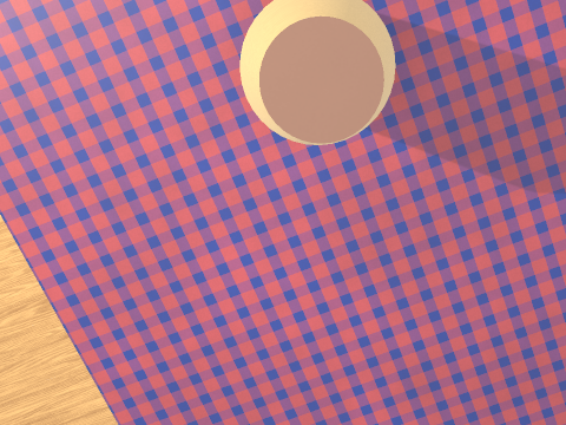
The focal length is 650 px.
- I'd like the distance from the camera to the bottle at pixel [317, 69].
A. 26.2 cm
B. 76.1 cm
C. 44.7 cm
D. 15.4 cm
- D
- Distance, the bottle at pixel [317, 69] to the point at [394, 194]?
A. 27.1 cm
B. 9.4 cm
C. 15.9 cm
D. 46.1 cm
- C
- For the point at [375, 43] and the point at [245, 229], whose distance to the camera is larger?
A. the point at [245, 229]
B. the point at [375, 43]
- A
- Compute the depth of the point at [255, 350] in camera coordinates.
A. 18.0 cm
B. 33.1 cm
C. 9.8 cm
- B
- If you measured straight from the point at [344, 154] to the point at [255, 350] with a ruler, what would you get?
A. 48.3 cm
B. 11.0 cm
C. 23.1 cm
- B
